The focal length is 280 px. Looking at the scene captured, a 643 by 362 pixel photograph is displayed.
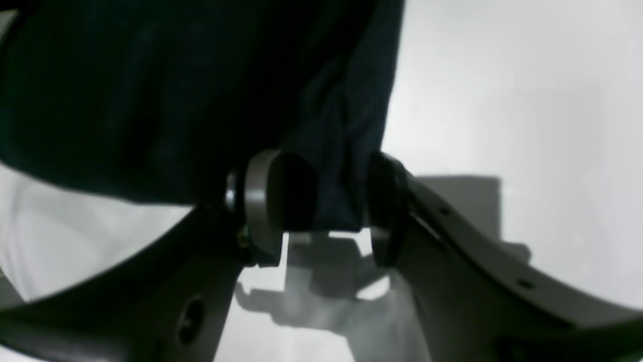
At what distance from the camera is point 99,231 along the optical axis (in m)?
0.175

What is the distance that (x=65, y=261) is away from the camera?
190 millimetres

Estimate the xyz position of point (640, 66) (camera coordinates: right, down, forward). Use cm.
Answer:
(11.1, -4.0, 9.3)

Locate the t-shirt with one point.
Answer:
(342, 166)

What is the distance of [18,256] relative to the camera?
0.663ft

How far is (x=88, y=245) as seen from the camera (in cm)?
18.3

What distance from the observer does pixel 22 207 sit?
19.2cm

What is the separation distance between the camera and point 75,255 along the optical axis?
18.7 cm

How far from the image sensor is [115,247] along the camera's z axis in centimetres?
17.4

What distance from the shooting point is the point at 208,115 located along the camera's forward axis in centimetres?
15.3
